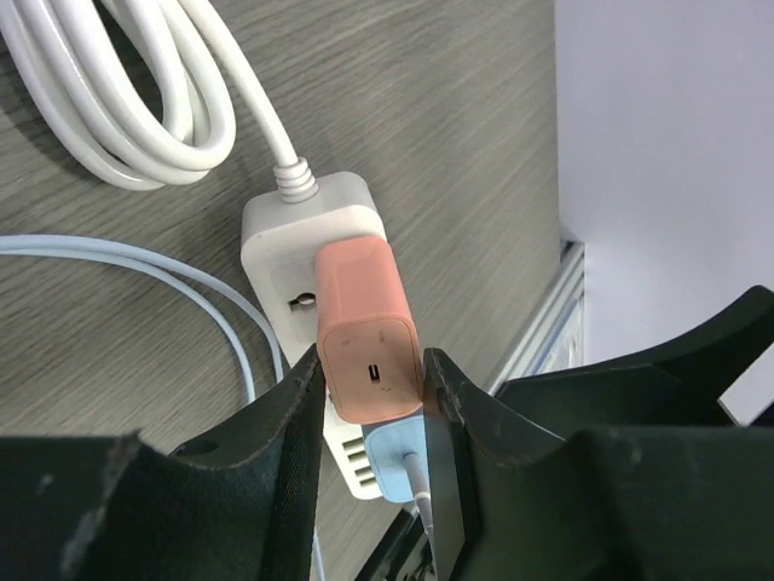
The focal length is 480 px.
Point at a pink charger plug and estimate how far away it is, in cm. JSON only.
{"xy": [367, 332], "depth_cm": 12.5}
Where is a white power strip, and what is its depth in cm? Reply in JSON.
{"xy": [283, 235], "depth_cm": 15.4}
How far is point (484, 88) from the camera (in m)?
0.303
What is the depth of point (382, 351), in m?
0.129
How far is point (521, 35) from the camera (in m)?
0.331
